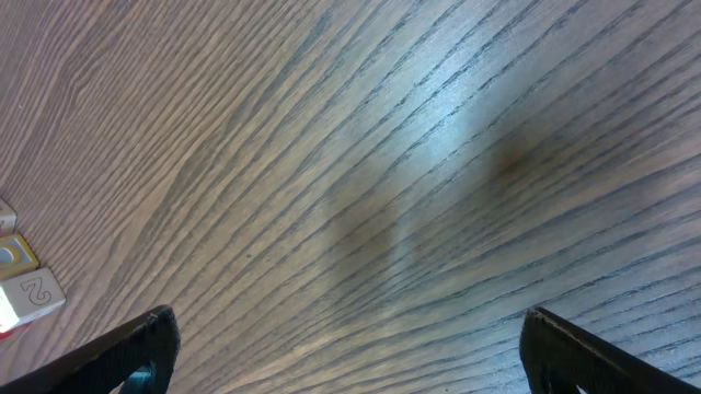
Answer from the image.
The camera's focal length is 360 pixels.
**Question:** Which is the closer of the two, the spot at 366,147 or the spot at 126,350?
**Answer:** The spot at 126,350 is nearer.

**Question:** Guess how far the spot at 655,308 is from the lens. Round it.
**Answer:** Close to 0.13 m.

**Question:** What distance separates the spot at 583,273 from the camera? Round it.
**Answer:** 0.13 m, roughly.

**Question:** Where along the depth axis is the spot at 347,198, counting from the camera? Round it.
**Answer:** 0.16 m.

**Question:** distance from camera to the spot at 386,222? Round it.
**Answer:** Depth: 0.16 m.

**Question:** At what distance from the camera does the spot at 176,106 appear? Round it.
**Answer:** I'd estimate 0.19 m.

